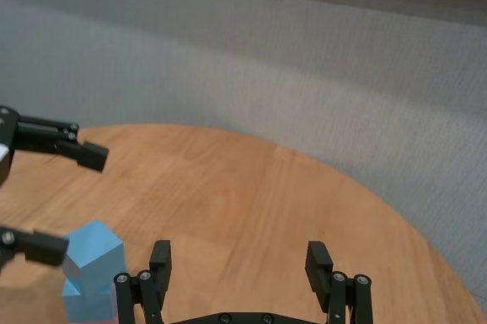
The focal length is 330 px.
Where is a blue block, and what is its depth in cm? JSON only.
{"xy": [94, 259], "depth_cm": 19.4}
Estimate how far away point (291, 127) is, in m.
0.501
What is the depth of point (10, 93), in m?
0.946
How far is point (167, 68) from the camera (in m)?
0.588
